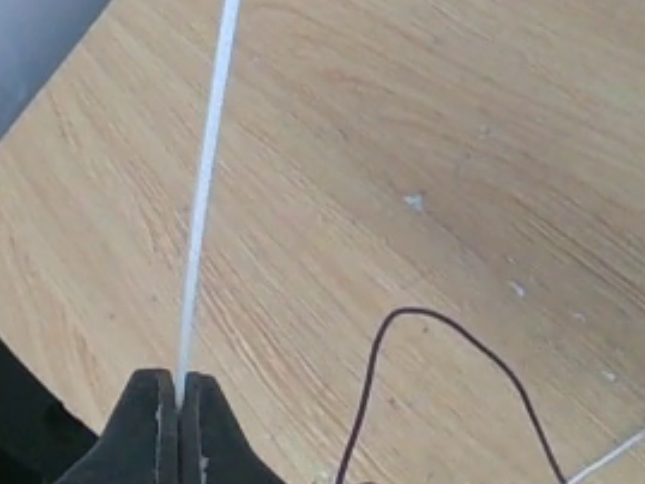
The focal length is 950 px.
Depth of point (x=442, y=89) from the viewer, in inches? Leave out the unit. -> 18.1
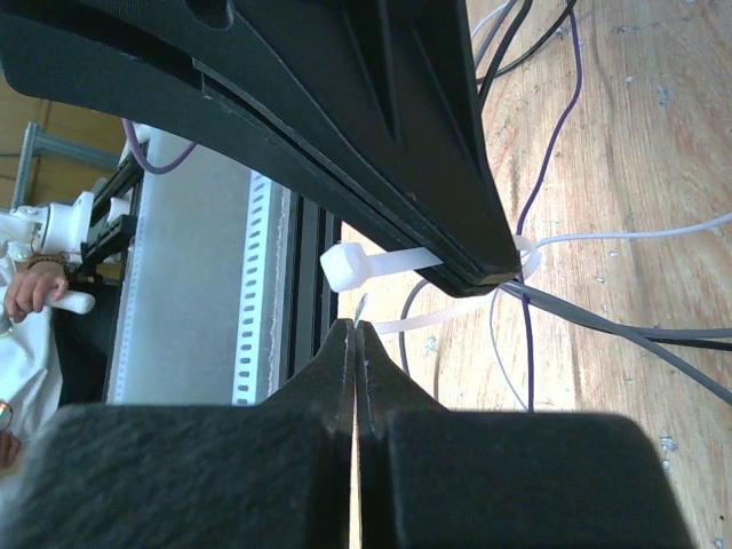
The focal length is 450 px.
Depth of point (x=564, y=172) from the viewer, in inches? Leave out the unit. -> 7.8
